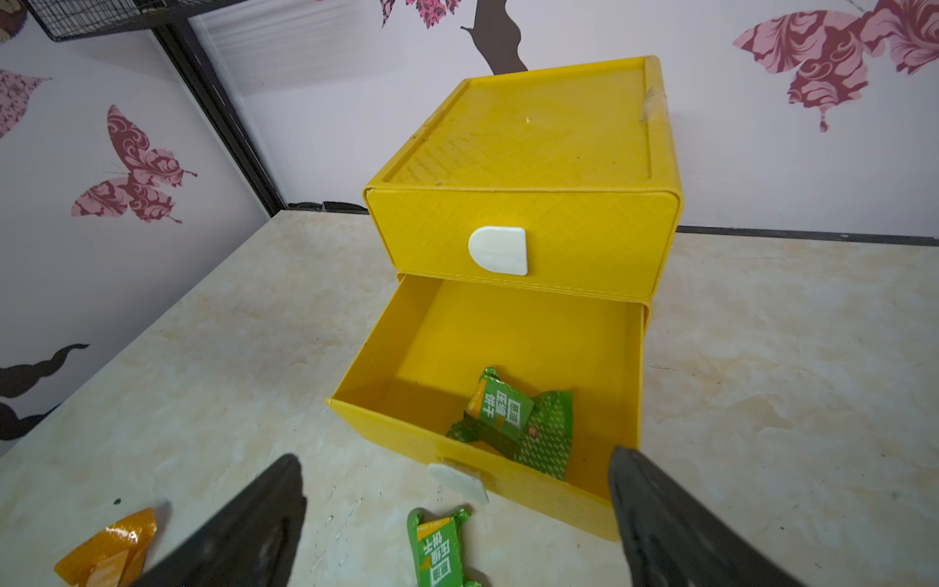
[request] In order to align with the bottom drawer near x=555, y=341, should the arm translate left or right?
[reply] right
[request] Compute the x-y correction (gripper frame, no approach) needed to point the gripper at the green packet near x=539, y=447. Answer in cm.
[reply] 5.2 cm to the right, then 9.7 cm down
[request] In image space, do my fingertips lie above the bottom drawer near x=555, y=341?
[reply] no
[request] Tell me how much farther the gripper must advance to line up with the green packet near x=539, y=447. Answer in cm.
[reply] approx. 8.5 cm
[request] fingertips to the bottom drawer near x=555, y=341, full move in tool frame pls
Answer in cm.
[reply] 8.1 cm to the right, then 7.8 cm down, then 16.7 cm forward
